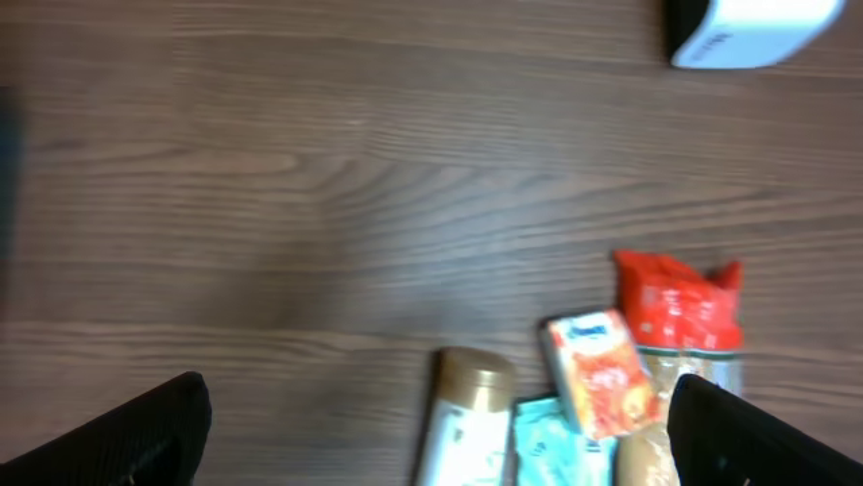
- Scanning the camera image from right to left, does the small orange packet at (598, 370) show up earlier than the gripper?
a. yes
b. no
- a
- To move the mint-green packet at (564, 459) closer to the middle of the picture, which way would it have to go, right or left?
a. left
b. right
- a
